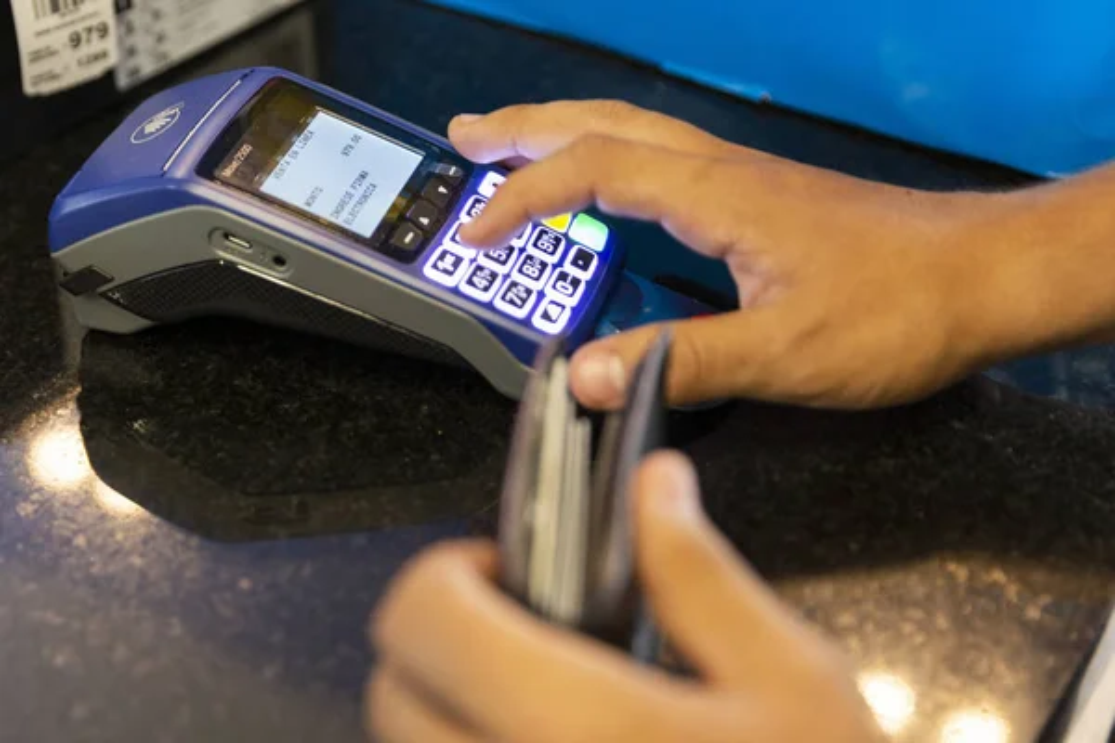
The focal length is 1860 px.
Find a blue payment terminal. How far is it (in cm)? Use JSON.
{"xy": [329, 234], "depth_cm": 54.7}
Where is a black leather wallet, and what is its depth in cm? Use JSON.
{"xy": [580, 504], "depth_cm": 41.0}
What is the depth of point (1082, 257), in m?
0.557
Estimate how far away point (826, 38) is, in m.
0.739
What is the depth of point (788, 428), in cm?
56.9
